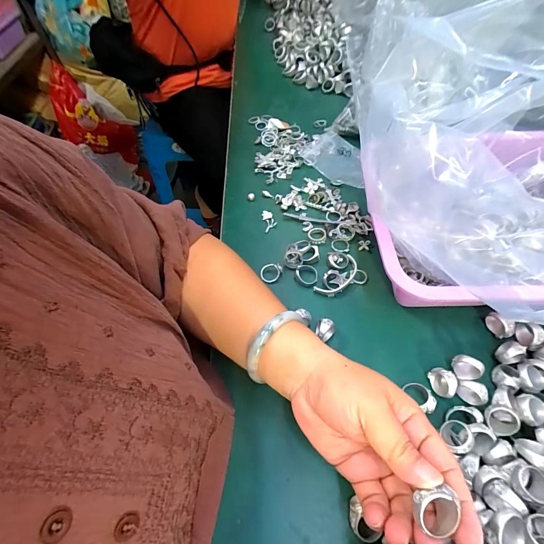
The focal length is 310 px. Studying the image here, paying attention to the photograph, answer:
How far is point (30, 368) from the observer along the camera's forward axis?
0.512 ft

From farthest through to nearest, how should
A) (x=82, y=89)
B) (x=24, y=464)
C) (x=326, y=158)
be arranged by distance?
(x=82, y=89), (x=326, y=158), (x=24, y=464)

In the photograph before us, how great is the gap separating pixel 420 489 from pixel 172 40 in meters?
0.904

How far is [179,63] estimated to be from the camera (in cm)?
77.4

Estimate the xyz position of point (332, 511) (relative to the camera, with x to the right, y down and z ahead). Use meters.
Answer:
(0.048, 0.192, 0.249)

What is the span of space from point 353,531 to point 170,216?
294mm

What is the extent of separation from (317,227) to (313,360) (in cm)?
21.5

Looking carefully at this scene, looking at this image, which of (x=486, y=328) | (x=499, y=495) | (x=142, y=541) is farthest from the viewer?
(x=486, y=328)

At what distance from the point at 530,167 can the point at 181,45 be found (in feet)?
2.413

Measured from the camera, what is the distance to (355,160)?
0.476 m

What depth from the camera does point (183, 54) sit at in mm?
751

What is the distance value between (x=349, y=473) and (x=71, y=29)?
1.537 m

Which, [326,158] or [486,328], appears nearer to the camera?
[486,328]

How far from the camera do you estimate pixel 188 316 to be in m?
0.294

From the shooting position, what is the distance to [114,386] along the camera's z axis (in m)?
0.180

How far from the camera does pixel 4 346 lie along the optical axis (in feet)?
0.495

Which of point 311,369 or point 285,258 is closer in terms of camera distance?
point 311,369

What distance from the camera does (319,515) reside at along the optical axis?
0.816ft

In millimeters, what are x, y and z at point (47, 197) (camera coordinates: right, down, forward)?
(-127, -42, 176)

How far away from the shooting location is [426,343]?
32.1 centimetres

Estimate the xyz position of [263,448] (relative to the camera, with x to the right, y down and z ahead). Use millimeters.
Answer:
(-8, 157, 277)

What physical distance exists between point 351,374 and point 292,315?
73 mm

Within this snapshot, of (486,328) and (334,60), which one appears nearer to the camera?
(486,328)
